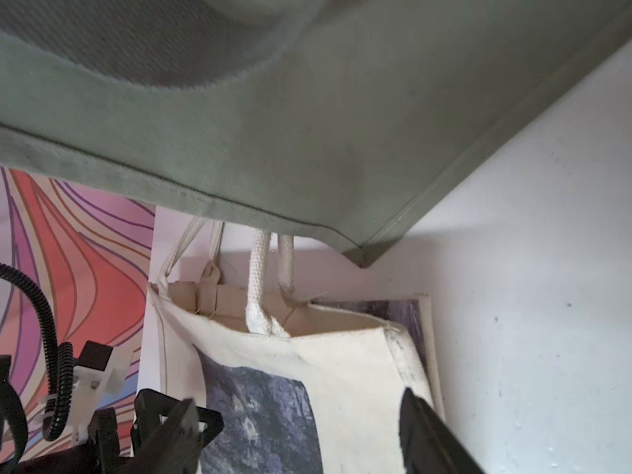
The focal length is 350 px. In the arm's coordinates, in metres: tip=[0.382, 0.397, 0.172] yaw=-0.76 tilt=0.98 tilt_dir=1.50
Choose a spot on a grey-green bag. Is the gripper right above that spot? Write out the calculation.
Grey-green bag: at (415, 21)
Going straight down, the gripper lands at: (485, 361)
Gap right in the picture ≈ 0.027 m, ignoring height (the point only appears left of the landing spot because of the viewpoint)
Gap up in the picture ≈ 0.121 m
Picture right, in the arm's axes = (cos(yaw), sin(yaw)) = (cos(-0.76), sin(-0.76)) = (0.725, -0.689)
Picture up, in the arm's axes = (-sin(yaw), cos(yaw)) = (0.689, 0.725)
Move = gap right × picture right + gap up × picture up = 0.027 × (0.725, -0.689) + 0.121 × (0.689, 0.725) = (0.103, 0.069) m
Goal = tip + move = (0.382, 0.397) + (0.103, 0.069) = (0.485, 0.466) m
Distance to move = √(0.103² + 0.069²) = 0.124 m
Lined up (within 0.02 m)? 0.124 ≥ 0.02, so no
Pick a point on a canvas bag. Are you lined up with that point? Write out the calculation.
Canvas bag: at (305, 373)
Going straight down, the gripper lands at: (485, 361)
Gap right in the picture ≈ -0.119 m
Gap up in the picture ≈ -0.017 m
Picture right, in the arm's axes = (cos(yaw), sin(yaw)) = (cos(-0.76), sin(-0.76)) = (0.725, -0.689)
Picture up, in the arm's axes = (-sin(yaw), cos(yaw)) = (0.689, 0.725)
Move = gap right × picture right + gap up × picture up = -0.119 × (0.725, -0.689) + (-0.017) × (0.689, 0.725) = (-0.098, 0.070) m
Goal = tip + move = (0.382, 0.397) + (-0.098, 0.070) = (0.284, 0.467) m
Distance to move = √((-0.098)² + 0.070²) = 0.120 m
Lined up (within 0.02 m)? 0.120 ≥ 0.02, so no
